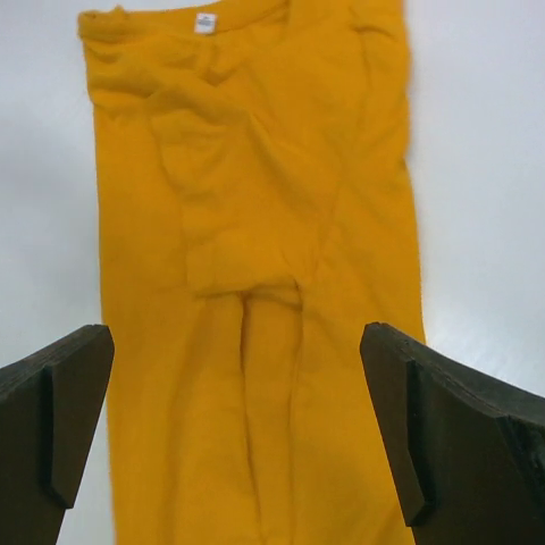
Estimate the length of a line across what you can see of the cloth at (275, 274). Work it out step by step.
Real size ≈ 22.5 cm
Endpoints: (101, 283), (418, 267)
Size in pixels = √((418 − 101)² + (283 − 267)²) = 317 px
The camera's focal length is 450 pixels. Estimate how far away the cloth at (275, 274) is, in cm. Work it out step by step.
Depth = focal length × real size ÷ size in pixels = 450 × 22.5 ÷ 317 = 31.9 cm
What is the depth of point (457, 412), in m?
0.082
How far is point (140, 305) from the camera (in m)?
0.322
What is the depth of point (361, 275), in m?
0.300
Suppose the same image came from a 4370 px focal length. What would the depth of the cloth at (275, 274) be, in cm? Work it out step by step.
Depth = focal length × real size ÷ size in pixels = 4370 × 22.5 ÷ 317 = 310.2 cm
